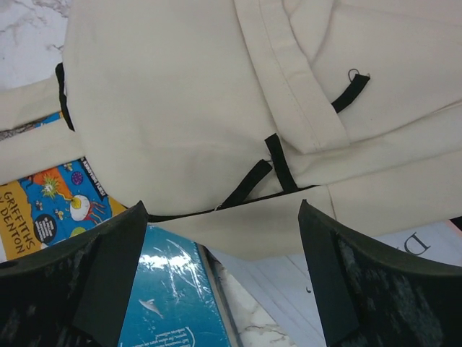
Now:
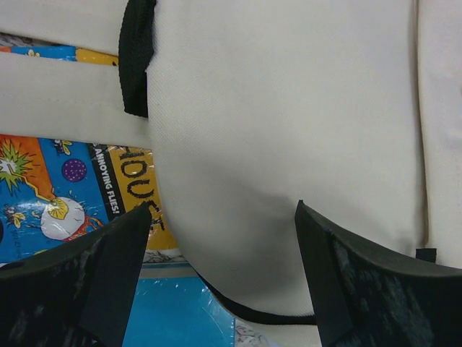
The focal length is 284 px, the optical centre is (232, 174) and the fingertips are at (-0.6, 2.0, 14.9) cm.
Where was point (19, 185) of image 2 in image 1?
[56, 196]
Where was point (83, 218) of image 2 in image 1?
[89, 204]
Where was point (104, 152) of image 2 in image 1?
[87, 162]
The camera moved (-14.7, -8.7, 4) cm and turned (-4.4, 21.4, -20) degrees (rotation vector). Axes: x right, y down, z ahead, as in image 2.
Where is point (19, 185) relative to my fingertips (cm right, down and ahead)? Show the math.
Match in image 1: (56, 196)
Lens distortion: small
Without the rotation = (56, 196) rotated by (4.4, -21.4, 20) degrees = (-138, 67)
Disparity in x = -138 - 19 = -157 px
Pixels from centre = -138 - 232 = -370 px
Depth = (focal length × move right - pixels from centre × move ahead) / disparity = (284 × (-14.7) - (-370) × 4) / (-157) = (-4174.8 - (-1480)) / (-157) = -2694.8 / (-157) = 17.2 cm
Right of the camera ≈ -13.2 cm
Down from the camera ≈ 0.6 cm
Offset = (right, down, depth) - fingertips = (-13.2, 0.6, 17.2) - (-0.6, 2.0, 14.9) = (-12.6, -1.4, 2.3) cm
Between the fingers? no
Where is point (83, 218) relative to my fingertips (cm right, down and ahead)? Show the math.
Match in image 1: (89, 204)
Lens distortion: small
Without the rotation = (89, 204) rotated by (4.4, -21.4, 20) degrees = (-81, 98)
Disparity in x = -81 - 83 = -164 px
Pixels from centre = -81 - 232 = -313 px
Depth = (focal length × move right - pixels from centre × move ahead) / disparity = (284 × (-14.7) - (-313) × 4) / (-164) = (-4174.8 - (-1252)) / (-164) = -2922.8 / (-164) = 17.8 cm
Right of the camera ≈ -9.5 cm
Down from the camera ≈ 2.8 cm
Offset = (right, down, depth) - fingertips = (-9.5, 2.8, 17.8) - (-0.6, 2.0, 14.9) = (-8.9, 0.8, 2.9) cm
Between the fingers? no
